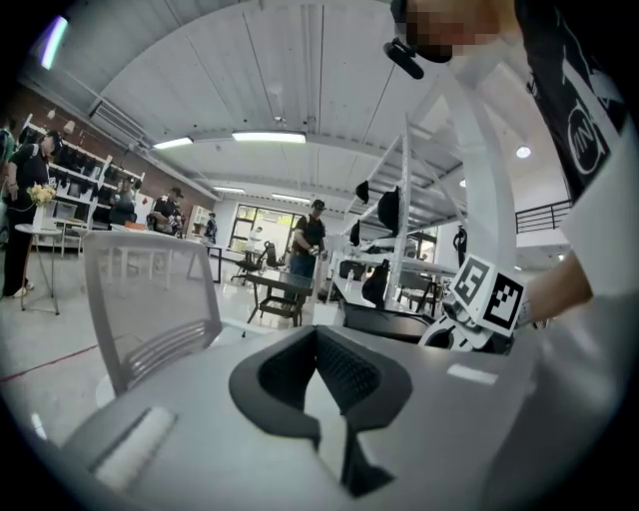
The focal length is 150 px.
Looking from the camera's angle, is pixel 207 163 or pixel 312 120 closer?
pixel 312 120

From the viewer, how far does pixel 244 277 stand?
3652 millimetres

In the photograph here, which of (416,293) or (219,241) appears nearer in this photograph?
(416,293)

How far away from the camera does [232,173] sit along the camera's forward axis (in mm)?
3940

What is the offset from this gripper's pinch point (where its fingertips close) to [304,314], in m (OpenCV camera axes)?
(-0.197, 0.988, 2.290)

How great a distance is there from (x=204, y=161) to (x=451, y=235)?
8528mm

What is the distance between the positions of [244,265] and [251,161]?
259.9 cm

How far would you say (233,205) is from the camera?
4602 mm

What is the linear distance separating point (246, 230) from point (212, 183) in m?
2.04

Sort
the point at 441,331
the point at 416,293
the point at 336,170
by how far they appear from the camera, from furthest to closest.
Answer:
1. the point at 336,170
2. the point at 416,293
3. the point at 441,331

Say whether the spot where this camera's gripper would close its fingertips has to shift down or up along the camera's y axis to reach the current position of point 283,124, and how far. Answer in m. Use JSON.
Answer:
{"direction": "up", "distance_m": 1.794}

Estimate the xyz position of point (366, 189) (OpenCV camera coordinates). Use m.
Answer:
(0.531, -0.656, 1.441)

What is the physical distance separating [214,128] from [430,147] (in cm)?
342.3

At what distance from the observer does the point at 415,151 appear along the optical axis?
0.71m

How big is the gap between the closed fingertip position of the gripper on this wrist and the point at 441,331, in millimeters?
196

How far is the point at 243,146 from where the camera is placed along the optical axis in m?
2.67

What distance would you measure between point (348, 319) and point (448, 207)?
1.11 m

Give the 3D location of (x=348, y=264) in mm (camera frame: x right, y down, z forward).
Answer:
(641, 237, 2830)

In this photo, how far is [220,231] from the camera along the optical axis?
179.46 inches

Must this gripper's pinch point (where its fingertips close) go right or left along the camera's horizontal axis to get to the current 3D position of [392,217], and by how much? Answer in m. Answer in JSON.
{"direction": "right", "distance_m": 0.402}

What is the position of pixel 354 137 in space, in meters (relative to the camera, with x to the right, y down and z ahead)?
(0.647, -1.891, 2.071)

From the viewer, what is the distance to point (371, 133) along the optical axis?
6.225 feet

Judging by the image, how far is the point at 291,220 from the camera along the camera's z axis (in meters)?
4.64

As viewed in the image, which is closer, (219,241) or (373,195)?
(373,195)

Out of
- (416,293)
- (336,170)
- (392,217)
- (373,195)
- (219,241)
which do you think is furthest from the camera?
(219,241)

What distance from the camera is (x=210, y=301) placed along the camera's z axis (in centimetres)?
52.9

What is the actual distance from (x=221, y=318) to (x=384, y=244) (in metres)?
1.27
